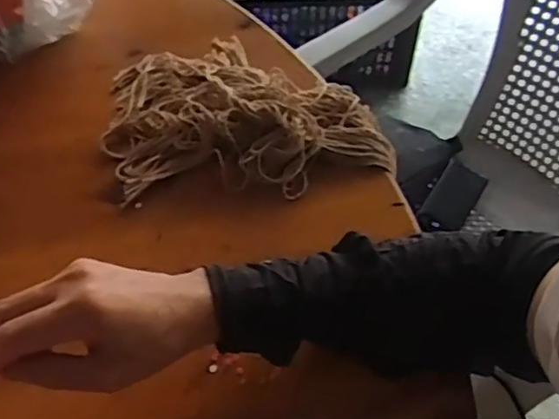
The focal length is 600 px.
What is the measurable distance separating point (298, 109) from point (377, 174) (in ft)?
0.293

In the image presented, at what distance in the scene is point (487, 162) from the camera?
0.999 meters

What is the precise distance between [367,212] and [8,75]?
365mm

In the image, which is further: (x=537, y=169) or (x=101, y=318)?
(x=537, y=169)

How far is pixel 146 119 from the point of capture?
21.46 inches

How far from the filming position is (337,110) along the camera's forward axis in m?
0.556

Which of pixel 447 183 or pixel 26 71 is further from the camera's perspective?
pixel 447 183

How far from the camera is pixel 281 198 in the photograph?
0.509m

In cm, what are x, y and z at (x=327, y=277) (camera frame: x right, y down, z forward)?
(3.1, 4.4, 38.2)

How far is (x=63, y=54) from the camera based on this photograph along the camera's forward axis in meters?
0.608

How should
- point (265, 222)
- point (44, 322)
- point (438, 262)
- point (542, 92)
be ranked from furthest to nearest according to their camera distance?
point (542, 92), point (265, 222), point (438, 262), point (44, 322)

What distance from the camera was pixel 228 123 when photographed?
515mm

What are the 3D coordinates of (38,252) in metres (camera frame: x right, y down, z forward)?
(-0.198, 0.036, 0.488)

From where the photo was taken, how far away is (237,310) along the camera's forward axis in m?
0.364

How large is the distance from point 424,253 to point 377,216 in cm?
12.2

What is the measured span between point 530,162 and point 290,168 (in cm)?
61.7

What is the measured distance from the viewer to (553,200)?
954mm

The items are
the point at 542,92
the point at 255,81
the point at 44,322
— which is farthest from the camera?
the point at 542,92

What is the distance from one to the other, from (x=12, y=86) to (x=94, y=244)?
194mm

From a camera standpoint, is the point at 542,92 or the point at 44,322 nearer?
the point at 44,322

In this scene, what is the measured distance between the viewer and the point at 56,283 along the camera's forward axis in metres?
0.318

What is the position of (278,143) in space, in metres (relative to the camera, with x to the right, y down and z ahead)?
(-0.001, -0.055, 0.509)

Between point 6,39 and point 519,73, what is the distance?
2.351ft
